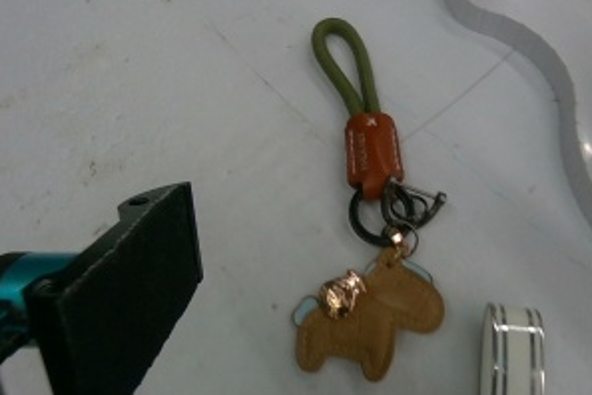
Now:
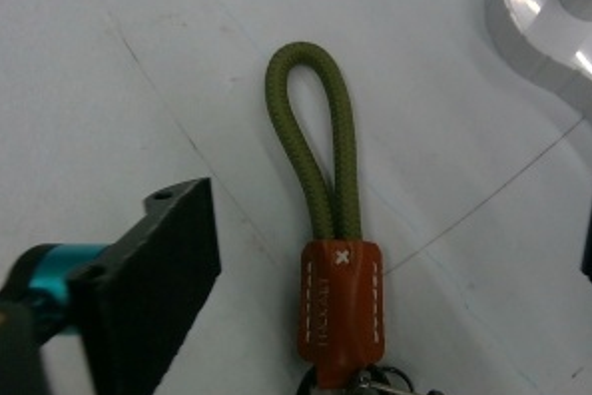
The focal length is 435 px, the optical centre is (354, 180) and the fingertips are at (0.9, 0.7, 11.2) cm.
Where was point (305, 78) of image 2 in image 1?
[335, 41]
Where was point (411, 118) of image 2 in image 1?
[405, 57]
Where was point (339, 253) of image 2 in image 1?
[369, 119]
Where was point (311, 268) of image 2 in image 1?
[352, 133]
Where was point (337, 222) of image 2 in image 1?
[366, 108]
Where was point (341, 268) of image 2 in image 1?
[372, 128]
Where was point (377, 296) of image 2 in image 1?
[396, 146]
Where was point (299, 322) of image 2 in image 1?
[347, 166]
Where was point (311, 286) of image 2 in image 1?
[353, 142]
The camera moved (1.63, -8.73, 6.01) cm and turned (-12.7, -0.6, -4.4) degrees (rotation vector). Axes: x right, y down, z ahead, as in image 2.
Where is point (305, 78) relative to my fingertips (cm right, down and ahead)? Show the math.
Match in image 1: (335, 41)
Lens distortion: small
Corrected for the turn = (335, 41) rotated by (12.7, 0.6, 4.4) degrees = (354, -76)
Disparity in y = -76 - 78 = -154 px
Pixels from centre = -76 - 180 = -256 px
Depth = (focal length × move down - pixels from centre × move ahead) / disparity = (435 × (-8.73) - (-256) × 6.01) / (-154) = (-3797.55 - (-1538.56)) / (-154) = -2258.99 / (-154) = 14.7 cm
Right of the camera = (x - centre x) × depth / focal length = (305 - 354) × 14.7 / 435 = -1.7 cm
Down from the camera = (y - centre y) × depth / focal length = (78 - 180) × 14.7 / 435 = -3.4 cm
From the fingertips = (right, down, depth) - fingertips = (-1.7, -3.4, 14.7) - (0.9, 0.7, 11.2) = (-2.6, -4.1, 3.5) cm
Would closing now pinch that exact spot? no
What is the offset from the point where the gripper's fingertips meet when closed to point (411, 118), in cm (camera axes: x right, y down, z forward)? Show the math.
Match in image 1: (405, 57)
Lens distortion: small
Corrected for the turn = (405, 57) rotated by (12.7, 0.6, 4.4) degrees = (429, -51)
Disparity in y = -51 - 118 = -169 px
Pixels from centre = -51 - 180 = -231 px
Depth = (focal length × move down - pixels from centre × move ahead) / disparity = (435 × (-8.73) - (-231) × 6.01) / (-169) = (-3797.55 - (-1388.31)) / (-169) = -2409.24 / (-169) = 14.3 cm
Right of the camera = (x - centre x) × depth / focal length = (411 - 354) × 14.3 / 435 = 1.9 cm
Down from the camera = (y - centre y) × depth / focal length = (118 - 180) × 14.3 / 435 = -2.0 cm
From the fingertips = (right, down, depth) - fingertips = (1.9, -2.0, 14.3) - (0.9, 0.7, 11.2) = (1.0, -2.7, 3.1) cm
Would closing now pinch that exact spot? no
